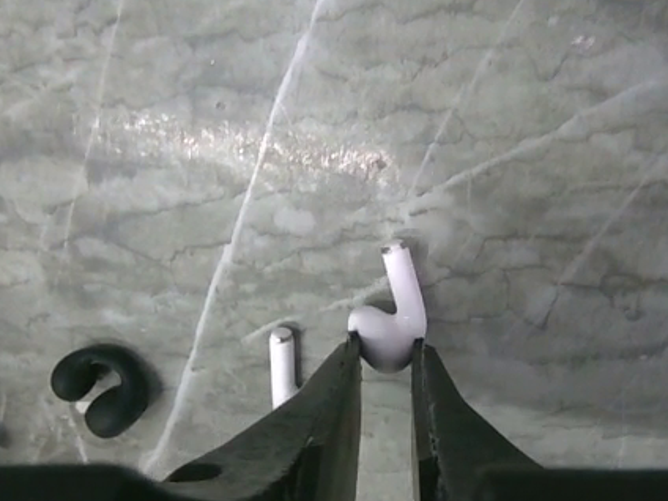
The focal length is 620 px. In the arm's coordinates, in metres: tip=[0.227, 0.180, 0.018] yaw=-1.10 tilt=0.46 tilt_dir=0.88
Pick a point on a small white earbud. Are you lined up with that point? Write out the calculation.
Small white earbud: at (388, 336)
Spot straight below the gripper: (389, 351)
Offset right in the picture ≈ 0.000 m
Offset up in the picture ≈ 0.004 m
Picture right, in the arm's axes = (cos(yaw), sin(yaw)) = (cos(-1.10), sin(-1.10)) = (0.454, -0.891)
Picture up, in the arm's axes = (-sin(yaw), cos(yaw)) = (0.891, 0.454)
Move = offset right × picture right + offset up × picture up = 0.000 × (0.454, -0.891) + 0.004 × (0.891, 0.454) = (0.004, 0.002) m
New position = tip + move = (0.227, 0.180) + (0.004, 0.002) = (0.231, 0.182) m
Distance to move = √(0.004² + 0.002²) = 0.004 m
Lined up (within 0.02 m)? 0.004 < 0.02, so yes
